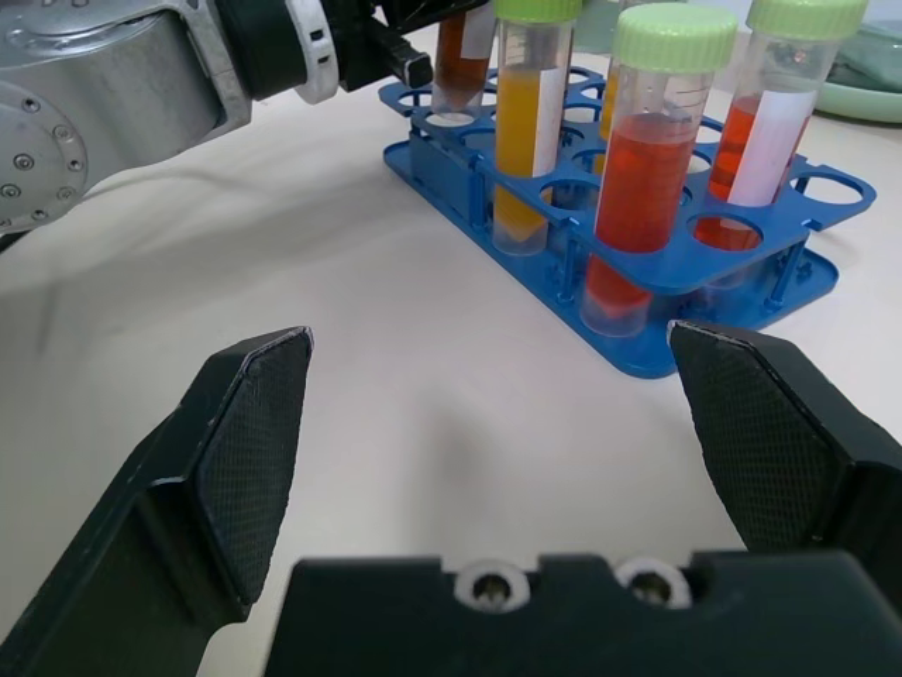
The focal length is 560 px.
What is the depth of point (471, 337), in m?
0.23
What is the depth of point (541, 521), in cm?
16.5
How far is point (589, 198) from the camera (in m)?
0.23
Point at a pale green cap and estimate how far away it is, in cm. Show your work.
Position in the image: (663, 38)
Edges: (616, 32), (733, 45)
Apparent size = sqrt((733 - 616)^2 + (45 - 32)^2) = 118 px
Real size: about 3.1 cm
Depth = focal length * real size / apparent size = 560 * 3.1 / 118 = 14.7 cm
